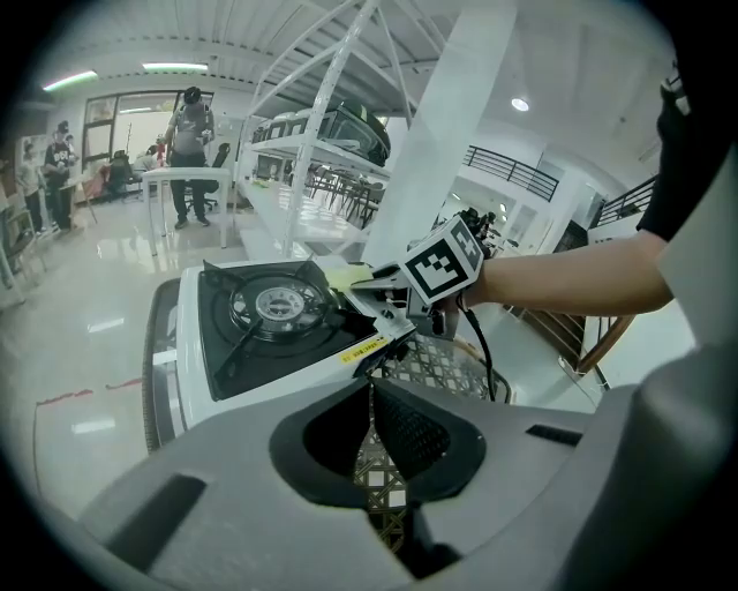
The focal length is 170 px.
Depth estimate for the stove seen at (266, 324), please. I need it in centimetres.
19.7 cm.
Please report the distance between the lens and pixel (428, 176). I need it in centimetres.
70.3 cm.
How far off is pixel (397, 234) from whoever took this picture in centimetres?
85.5 cm.
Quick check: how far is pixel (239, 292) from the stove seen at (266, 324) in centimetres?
7.4 cm.
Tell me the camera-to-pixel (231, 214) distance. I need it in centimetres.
201.7 cm.
